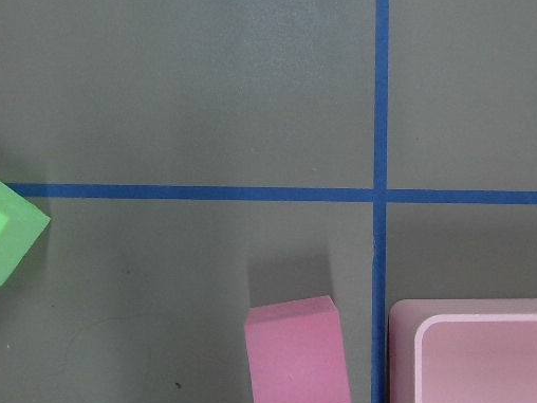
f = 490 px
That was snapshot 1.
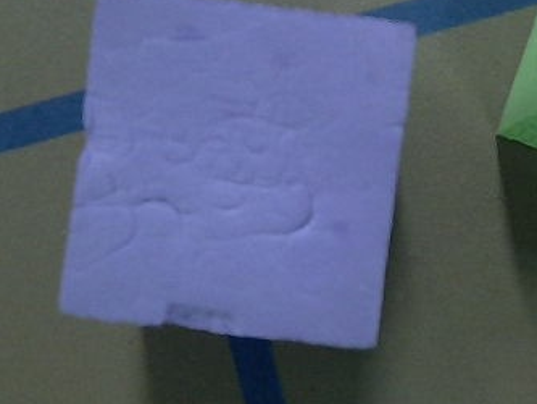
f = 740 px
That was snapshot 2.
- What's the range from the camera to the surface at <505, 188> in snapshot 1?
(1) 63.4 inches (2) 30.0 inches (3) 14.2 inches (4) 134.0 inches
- 3
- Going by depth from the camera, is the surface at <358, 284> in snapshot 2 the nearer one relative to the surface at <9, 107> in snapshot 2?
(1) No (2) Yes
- 2
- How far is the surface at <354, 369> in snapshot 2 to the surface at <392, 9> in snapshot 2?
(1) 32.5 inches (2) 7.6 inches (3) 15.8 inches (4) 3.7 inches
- 4
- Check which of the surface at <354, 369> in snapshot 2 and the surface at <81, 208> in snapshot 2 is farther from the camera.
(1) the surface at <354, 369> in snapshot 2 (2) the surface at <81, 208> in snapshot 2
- 1
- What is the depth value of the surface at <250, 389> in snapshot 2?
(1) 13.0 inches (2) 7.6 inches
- 2
